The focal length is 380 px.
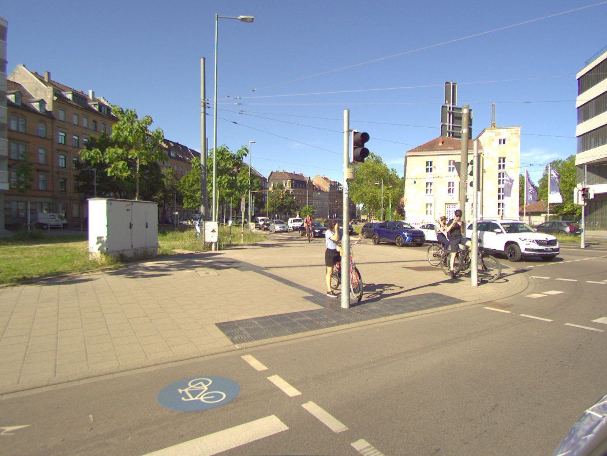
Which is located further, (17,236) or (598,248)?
(17,236)

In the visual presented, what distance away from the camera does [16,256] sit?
42.0ft

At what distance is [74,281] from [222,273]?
131 inches

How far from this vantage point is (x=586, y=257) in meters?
15.4

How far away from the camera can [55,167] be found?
2177 inches

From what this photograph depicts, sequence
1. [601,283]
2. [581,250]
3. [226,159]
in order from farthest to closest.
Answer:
1. [226,159]
2. [581,250]
3. [601,283]

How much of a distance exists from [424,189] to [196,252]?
5642cm

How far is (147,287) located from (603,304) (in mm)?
8892

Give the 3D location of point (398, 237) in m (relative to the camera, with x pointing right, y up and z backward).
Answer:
(6.09, -0.57, -24.34)

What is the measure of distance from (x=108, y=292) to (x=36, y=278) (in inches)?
90.7

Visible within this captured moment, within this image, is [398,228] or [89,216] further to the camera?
[398,228]

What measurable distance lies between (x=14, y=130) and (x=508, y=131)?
71648 millimetres

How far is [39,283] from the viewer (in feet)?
25.3

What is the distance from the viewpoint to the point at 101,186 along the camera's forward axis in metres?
43.2

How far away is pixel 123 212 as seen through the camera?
11560 mm

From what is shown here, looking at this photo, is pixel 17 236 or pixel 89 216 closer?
pixel 89 216

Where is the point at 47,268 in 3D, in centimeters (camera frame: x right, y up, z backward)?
(-671, -101, -974)

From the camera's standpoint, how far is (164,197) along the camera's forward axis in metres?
56.8

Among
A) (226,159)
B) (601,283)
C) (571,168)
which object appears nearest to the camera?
(601,283)

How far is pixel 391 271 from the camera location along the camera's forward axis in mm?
10931

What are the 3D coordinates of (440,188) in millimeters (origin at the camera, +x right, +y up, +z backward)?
(23140, 6468, -64328)

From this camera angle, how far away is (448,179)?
2519 inches

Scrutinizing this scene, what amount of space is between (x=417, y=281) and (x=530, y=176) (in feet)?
131
